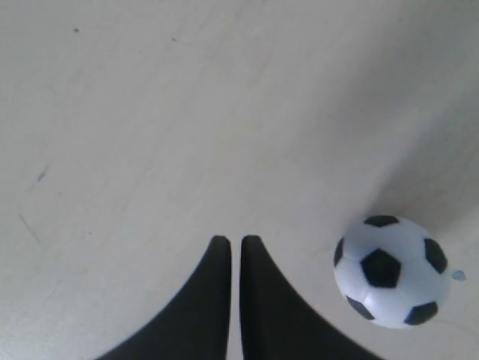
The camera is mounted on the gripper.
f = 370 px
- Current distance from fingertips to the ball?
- 4.6 centimeters
